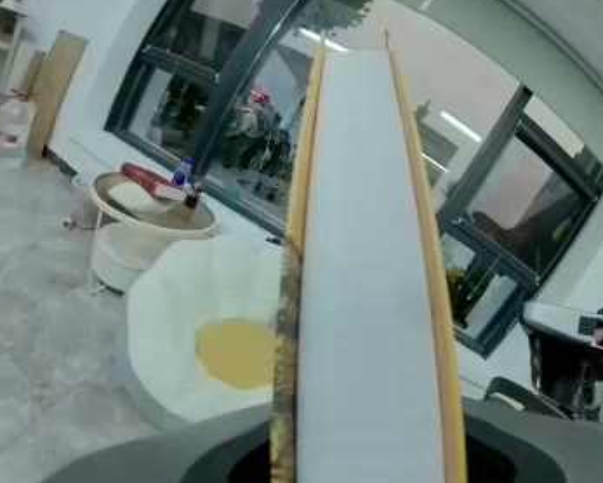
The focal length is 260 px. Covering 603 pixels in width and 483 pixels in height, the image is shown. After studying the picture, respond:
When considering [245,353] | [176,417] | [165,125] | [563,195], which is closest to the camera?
[176,417]

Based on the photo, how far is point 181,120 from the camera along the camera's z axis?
1895 mm

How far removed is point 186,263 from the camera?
100.1 cm

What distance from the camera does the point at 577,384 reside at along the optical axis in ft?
0.480

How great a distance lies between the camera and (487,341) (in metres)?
1.595

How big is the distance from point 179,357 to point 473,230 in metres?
1.670

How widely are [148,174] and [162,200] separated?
4.93 inches

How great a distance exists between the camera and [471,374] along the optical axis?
1.319 m

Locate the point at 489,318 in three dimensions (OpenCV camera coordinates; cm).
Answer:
(142.6, 58.9, 162.5)

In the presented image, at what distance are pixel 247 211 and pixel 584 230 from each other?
234.9 centimetres

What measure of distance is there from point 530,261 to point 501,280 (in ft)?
0.861

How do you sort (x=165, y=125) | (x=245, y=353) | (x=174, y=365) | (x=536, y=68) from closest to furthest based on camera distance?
(x=174, y=365) < (x=245, y=353) < (x=536, y=68) < (x=165, y=125)

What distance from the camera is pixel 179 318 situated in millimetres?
869

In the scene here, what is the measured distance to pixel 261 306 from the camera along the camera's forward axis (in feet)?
3.898

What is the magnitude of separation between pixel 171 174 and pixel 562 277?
2.779 m

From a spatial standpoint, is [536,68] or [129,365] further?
[536,68]

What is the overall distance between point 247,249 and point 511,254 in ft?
5.417

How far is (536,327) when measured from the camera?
7.18 inches

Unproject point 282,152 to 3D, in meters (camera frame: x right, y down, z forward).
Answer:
(-0.147, -0.637, 1.875)

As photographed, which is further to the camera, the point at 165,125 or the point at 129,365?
the point at 165,125

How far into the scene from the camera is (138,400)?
65.3cm

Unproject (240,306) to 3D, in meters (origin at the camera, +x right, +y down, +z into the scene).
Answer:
(-0.274, 0.283, 1.154)

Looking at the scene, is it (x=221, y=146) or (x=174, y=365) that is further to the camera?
(x=221, y=146)
